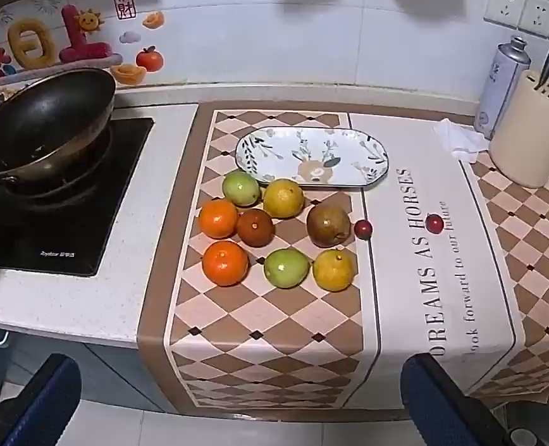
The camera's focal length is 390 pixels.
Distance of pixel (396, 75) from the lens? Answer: 31.3 inches
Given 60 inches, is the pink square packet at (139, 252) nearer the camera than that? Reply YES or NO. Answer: I don't see the pink square packet anywhere in the frame.
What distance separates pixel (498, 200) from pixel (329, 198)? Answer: 13.6 inches
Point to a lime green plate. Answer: I don't see the lime green plate anywhere in the frame.
